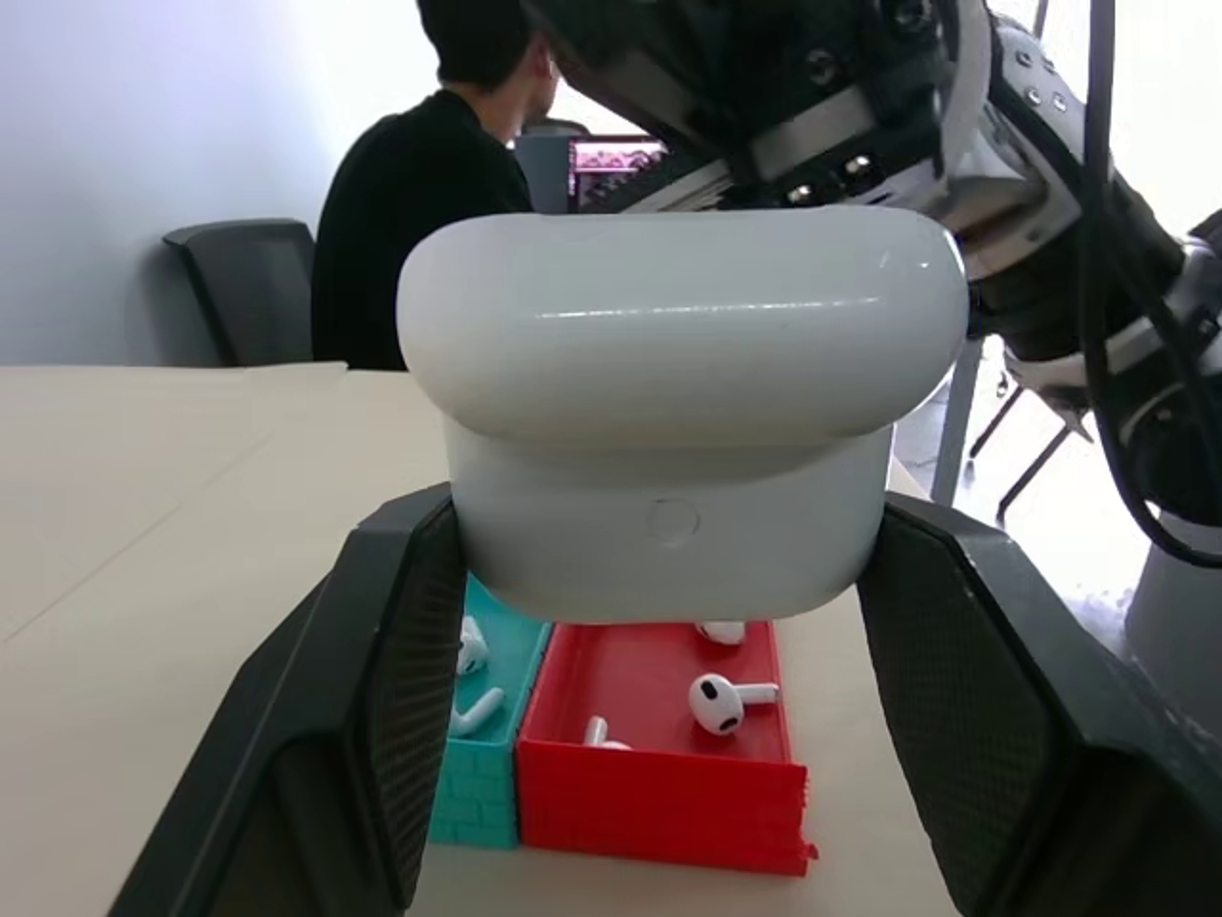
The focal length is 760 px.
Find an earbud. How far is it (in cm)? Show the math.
Position in the image: (718, 702)
Opposite edges: (727, 732), (735, 687)
Apparent span = sqrt((735 - 727)**2 + (732 - 687)**2) = 46 px
Actual span ~ 1.6 cm
Depth = focal length * actual span / apparent span = 760 * 1.6 / 46 = 26.4 cm
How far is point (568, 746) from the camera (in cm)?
20.5
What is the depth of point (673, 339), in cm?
7.1
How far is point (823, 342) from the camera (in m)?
0.071
